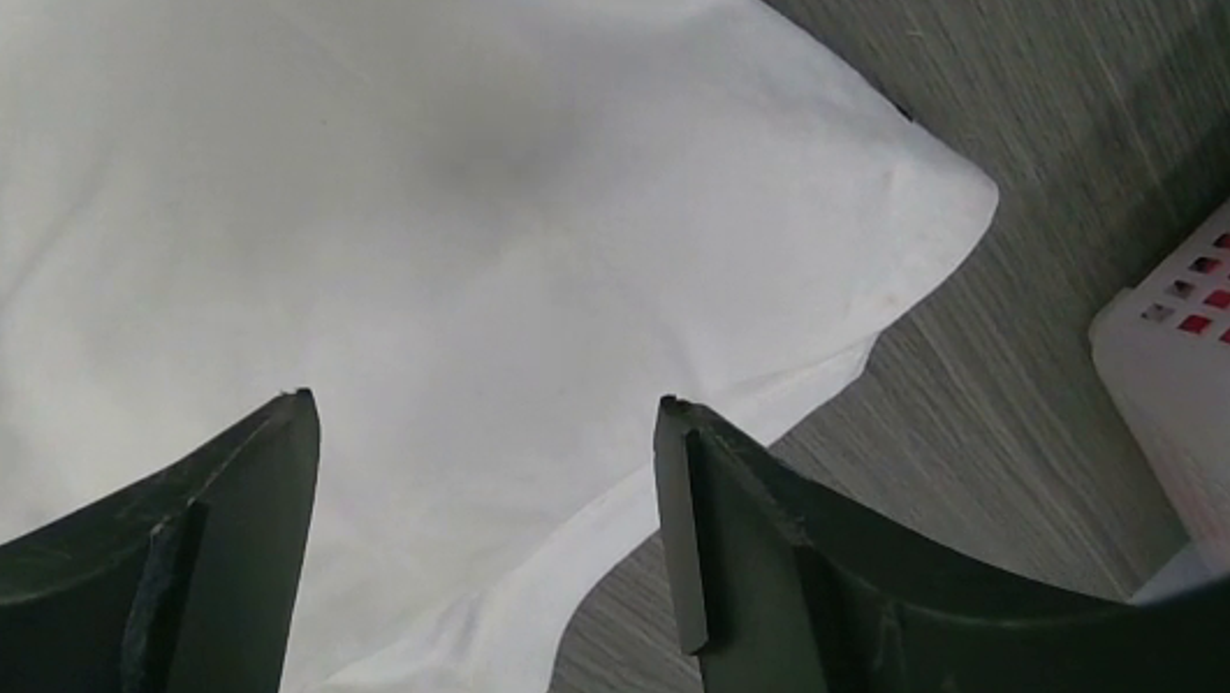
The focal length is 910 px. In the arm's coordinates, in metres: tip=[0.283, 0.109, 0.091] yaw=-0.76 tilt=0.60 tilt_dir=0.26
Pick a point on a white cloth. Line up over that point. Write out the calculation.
White cloth: at (202, 86)
Spot straight below the gripper: (391, 283)
Gap right in the image ≈ -0.038 m
Gap up in the image ≈ 0.047 m
Image right, in the arm's axes = (cos(yaw), sin(yaw)) = (cos(-0.76), sin(-0.76)) = (0.725, -0.689)
Image up, in the arm's axes = (-sin(yaw), cos(yaw)) = (0.689, 0.725)
Move = gap right × image right + gap up × image up = -0.038 × (0.725, -0.689) + 0.047 × (0.689, 0.725) = (0.005, 0.060) m
Goal = tip + move = (0.283, 0.109) + (0.005, 0.060) = (0.288, 0.169) m
Distance to move = √(0.005² + 0.060²) = 0.060 m
Lined up already (within 0.02 m)? 0.060 ≥ 0.02, so no
